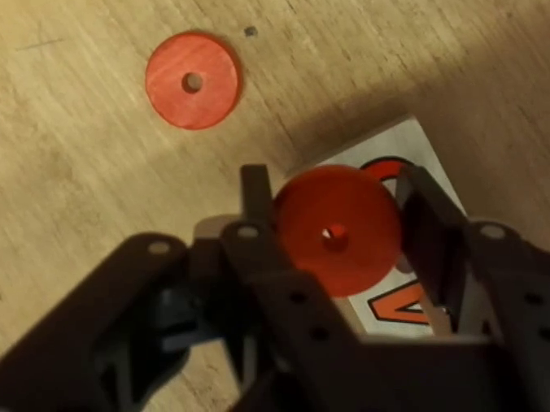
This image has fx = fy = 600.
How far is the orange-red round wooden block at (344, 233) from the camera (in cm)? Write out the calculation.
Physical size ≈ 3.6 cm
Opposite edges: (306, 170), (375, 285)
Size in the image = √((375 - 306)² + (285 - 170)²) = 134 px
Distance from the camera = focal length · physical size / size in the image = 600 · 3.6 / 134 = 16.1 cm
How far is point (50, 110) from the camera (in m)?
0.243
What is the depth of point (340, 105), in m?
0.228
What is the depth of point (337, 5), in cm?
22.2
